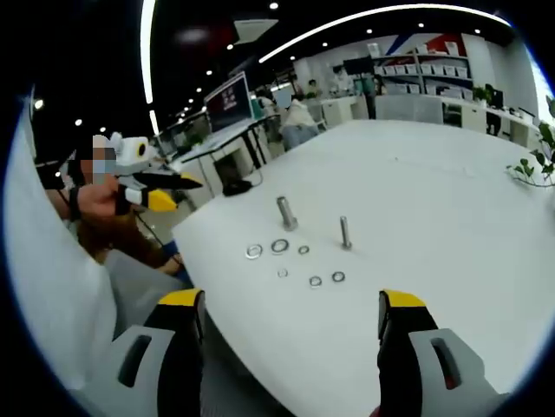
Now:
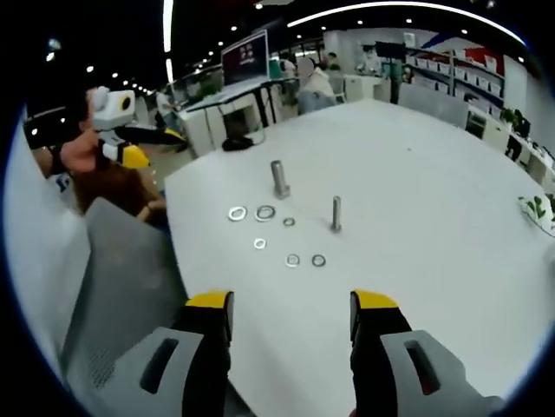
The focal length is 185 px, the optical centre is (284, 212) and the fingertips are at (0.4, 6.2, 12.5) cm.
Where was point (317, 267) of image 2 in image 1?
[338, 282]
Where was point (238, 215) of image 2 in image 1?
[255, 253]
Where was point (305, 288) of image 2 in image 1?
[331, 303]
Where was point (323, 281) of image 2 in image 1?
[345, 294]
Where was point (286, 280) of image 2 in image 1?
[311, 300]
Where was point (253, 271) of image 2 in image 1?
[280, 299]
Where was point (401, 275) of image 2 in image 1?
[415, 272]
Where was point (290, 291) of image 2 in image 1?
[319, 309]
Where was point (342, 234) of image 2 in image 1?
[354, 250]
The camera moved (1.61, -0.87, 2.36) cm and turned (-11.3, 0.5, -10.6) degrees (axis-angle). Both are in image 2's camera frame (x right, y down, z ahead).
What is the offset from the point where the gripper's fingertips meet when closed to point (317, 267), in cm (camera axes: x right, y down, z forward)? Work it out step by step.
In image 1: (338, 282)
Lens distortion: too large to triangulate
Depth ≈ 22.6 cm
Right of the camera ≈ 4.3 cm
Down from the camera ≈ 7.0 cm
From the fingertips = (right, down, depth) - fingertips = (4.3, 7.0, 22.6) - (0.4, 6.2, 12.5) = (3.9, 0.8, 10.1) cm
Between the fingers? no
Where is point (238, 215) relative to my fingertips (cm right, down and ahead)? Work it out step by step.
In image 1: (255, 253)
Lens distortion: small
Corrected for the turn = (255, 253) rotated by (11.3, -0.5, 10.6) degrees = (250, 210)
Parallax in x = 250 - 238 = 12 px
Pixels from centre = 250 - 284 = -34 px
Depth = (focal length * move right - pixels from centre * move ahead) / parallax = (185 * 1.61 - (-34) * 2.36) / 12 = (297.85 - (-80.24)) / 12 = 378.09 / 12 = 31.5 cm
Right of the camera = (x - centre x) * depth / focal length = (238 - 284) * 31.5 / 185 = -7.8 cm
Down from the camera = (y - centre y) * depth / focal length = (215 - 212) * 31.5 / 185 = 0.5 cm
From the fingertips = (right, down, depth) - fingertips = (-7.8, 0.5, 31.5) - (0.4, 6.2, 12.5) = (-8.2, -5.7, 19.0) cm
Between the fingers? no
